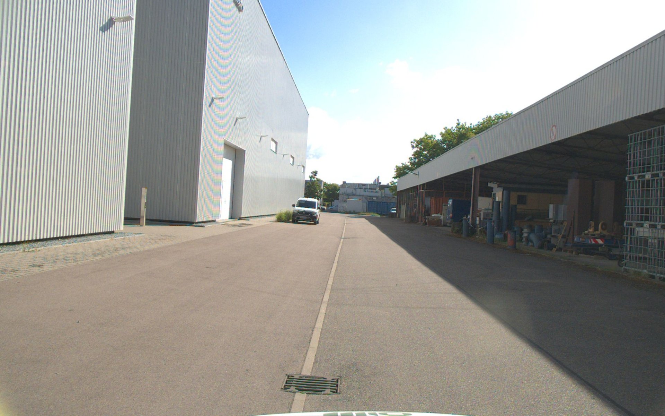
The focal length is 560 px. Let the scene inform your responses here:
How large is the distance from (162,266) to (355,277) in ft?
13.4

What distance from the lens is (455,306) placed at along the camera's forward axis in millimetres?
8709

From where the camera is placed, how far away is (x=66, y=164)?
545 inches

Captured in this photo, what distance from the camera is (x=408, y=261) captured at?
1608cm

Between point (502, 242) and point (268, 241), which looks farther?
point (502, 242)

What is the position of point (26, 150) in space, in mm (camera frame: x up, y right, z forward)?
(1117, -6741, 12103)

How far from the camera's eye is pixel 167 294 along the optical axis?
335 inches

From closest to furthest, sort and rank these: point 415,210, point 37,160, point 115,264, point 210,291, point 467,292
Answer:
point 210,291, point 467,292, point 115,264, point 37,160, point 415,210

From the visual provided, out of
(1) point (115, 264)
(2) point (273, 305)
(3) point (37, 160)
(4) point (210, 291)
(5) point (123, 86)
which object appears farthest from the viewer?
(5) point (123, 86)

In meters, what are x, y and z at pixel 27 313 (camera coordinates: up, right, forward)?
(-1.21, -3.64, 6.56)

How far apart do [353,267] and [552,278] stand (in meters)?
4.80

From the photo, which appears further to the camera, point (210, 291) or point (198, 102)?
point (198, 102)

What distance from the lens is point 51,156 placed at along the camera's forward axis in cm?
1315

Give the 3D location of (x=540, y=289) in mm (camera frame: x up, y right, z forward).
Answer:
(-1609, 4037, 11127)

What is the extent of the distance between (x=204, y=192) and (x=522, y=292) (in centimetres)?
1960

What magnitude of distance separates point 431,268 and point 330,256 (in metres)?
3.55

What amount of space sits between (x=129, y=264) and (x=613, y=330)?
8.85 m

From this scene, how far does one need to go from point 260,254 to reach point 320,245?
532cm

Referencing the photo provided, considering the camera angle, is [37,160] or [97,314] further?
[37,160]

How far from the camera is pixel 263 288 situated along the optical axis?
9876mm

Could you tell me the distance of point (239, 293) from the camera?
366 inches

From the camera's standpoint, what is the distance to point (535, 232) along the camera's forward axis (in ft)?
78.3

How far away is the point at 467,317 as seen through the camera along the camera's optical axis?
8000mm
